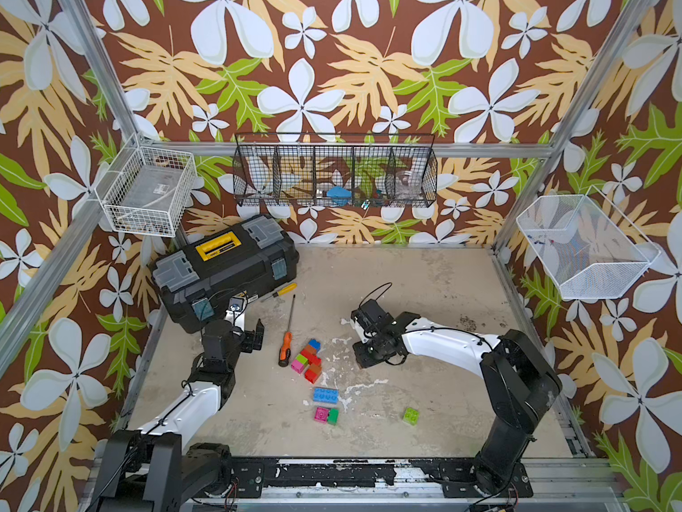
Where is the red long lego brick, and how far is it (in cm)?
(312, 358), 92.3 cm
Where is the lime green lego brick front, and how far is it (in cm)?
(411, 416), 83.7 cm
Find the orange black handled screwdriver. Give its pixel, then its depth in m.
(284, 354), 0.928 m
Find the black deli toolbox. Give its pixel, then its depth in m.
(206, 278), 0.903 m
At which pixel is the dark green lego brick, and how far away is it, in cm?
(332, 416), 82.8 cm
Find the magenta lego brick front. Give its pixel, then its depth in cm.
(321, 415), 83.5 cm
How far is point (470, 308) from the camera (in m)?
1.066
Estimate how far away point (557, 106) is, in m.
0.875
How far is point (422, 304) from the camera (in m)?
1.080
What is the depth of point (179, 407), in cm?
53.3
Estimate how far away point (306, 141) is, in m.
0.946
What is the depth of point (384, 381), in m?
0.906
